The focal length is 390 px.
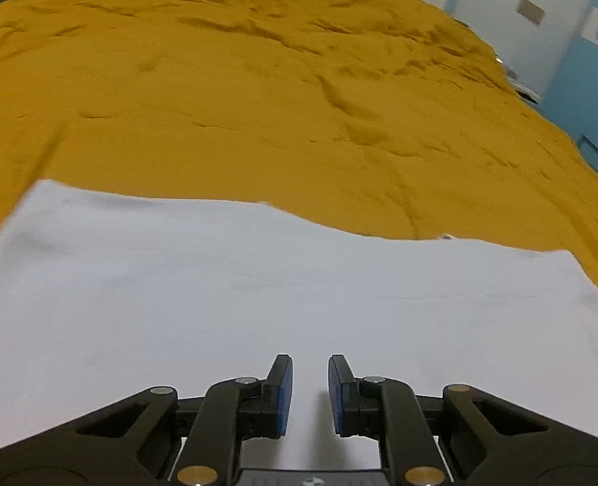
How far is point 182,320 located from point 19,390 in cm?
8.6

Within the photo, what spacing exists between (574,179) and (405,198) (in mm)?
424

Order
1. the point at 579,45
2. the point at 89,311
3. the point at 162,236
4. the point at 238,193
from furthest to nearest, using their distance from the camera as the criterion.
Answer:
the point at 579,45 → the point at 238,193 → the point at 162,236 → the point at 89,311

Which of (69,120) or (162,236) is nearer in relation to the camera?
(162,236)

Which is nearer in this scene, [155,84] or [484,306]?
[484,306]

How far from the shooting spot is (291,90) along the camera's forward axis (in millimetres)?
442

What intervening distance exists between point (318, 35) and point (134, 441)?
863 mm

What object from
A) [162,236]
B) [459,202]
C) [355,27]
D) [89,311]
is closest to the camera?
[89,311]

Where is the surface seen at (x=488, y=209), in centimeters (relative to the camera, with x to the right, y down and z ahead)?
(17.9, -3.4, 33.4)

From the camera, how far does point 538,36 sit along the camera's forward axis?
1428mm

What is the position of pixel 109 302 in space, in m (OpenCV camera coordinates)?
(-0.092, 0.027, 0.170)

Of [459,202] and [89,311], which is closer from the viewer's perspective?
[89,311]

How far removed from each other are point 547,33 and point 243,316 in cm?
206.1

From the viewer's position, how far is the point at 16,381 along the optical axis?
126 mm

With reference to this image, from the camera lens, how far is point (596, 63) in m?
1.27

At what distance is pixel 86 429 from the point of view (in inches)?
2.69

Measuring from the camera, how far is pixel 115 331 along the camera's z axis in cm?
16.0

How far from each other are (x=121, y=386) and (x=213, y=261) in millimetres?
86

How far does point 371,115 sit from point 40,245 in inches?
14.56

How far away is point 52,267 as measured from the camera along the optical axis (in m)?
0.17

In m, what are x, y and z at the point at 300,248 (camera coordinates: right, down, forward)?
(0.001, 0.003, 0.229)

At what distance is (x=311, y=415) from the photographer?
0.494 feet

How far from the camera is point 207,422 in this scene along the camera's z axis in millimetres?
76
